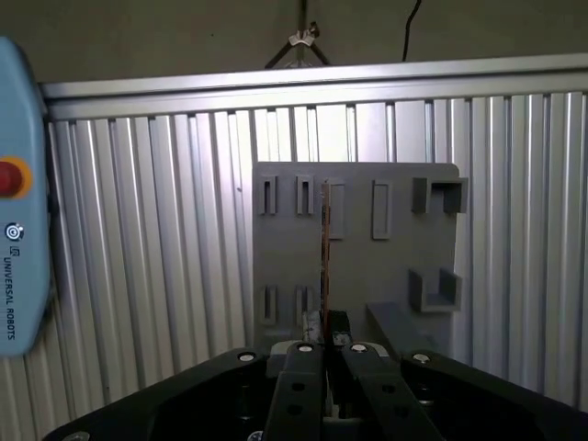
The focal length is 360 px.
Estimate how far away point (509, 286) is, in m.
0.382
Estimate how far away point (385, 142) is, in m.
0.363
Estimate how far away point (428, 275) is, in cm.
37.1
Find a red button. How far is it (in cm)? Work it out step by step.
Pixel: (11, 176)
Edges: (11, 163), (11, 196)
Size in the image = 196 − 163 = 33 px
True size ≈ 2.8 cm
Depth = focal length × true size ÷ size in the image = 360 × 2.8 ÷ 33 = 30.5 cm
